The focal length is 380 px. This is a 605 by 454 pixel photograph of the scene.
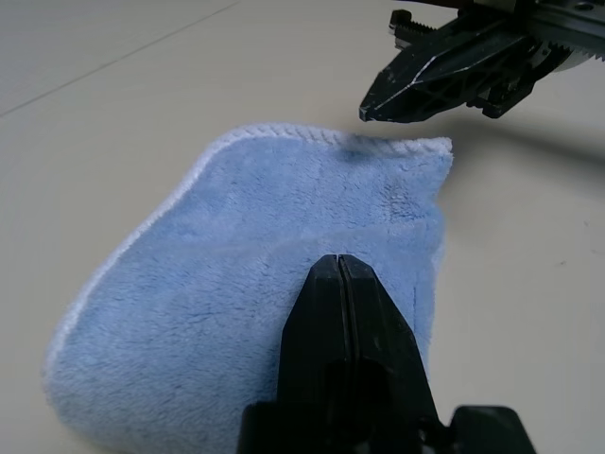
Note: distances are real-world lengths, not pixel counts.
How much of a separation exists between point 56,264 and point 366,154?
178 mm

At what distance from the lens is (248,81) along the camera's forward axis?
1.200ft

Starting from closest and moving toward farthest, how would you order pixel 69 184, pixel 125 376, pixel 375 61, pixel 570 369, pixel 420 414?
pixel 420 414
pixel 125 376
pixel 570 369
pixel 69 184
pixel 375 61

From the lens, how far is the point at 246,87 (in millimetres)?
358

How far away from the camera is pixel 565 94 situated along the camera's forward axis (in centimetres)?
36.8

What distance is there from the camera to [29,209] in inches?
9.31

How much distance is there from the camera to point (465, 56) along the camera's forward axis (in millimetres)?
173

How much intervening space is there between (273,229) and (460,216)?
0.140m

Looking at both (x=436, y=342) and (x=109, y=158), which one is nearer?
(x=436, y=342)

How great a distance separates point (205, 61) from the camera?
397mm

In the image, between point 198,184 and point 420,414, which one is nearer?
point 420,414

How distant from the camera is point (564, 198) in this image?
0.852ft

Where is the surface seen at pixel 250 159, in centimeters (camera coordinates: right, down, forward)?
(-2.5, -3.5, 18.3)

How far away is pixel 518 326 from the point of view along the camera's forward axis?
0.618 ft

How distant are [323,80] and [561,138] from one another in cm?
21.7

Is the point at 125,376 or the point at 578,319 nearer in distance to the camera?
the point at 125,376

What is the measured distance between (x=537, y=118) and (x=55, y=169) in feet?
1.309

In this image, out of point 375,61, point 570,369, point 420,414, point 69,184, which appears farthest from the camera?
point 375,61

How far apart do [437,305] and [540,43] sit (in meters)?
0.140

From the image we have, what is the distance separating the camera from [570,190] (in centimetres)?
26.6

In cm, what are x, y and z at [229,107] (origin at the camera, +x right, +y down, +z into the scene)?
(-6.4, -10.9, 33.1)

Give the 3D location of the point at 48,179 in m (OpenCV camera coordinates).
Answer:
(-0.176, -0.036, 0.258)

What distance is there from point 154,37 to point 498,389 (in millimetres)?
488
